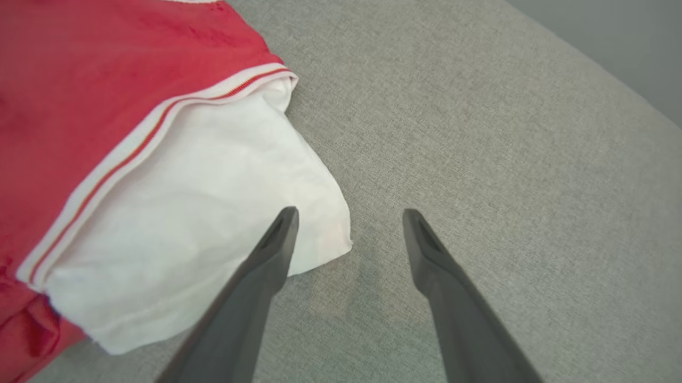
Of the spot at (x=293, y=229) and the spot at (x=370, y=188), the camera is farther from the spot at (x=370, y=188).
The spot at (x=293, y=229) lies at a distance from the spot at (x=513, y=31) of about 25.0 centimeters.
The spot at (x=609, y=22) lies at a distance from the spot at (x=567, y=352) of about 39.6 centimeters.
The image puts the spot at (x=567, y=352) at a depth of 16.7 centimeters.
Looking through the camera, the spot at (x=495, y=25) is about 21.1 centimeters away.
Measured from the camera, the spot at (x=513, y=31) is 21.3 centimeters away.
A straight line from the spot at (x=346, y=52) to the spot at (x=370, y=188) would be 9.9 centimeters long.
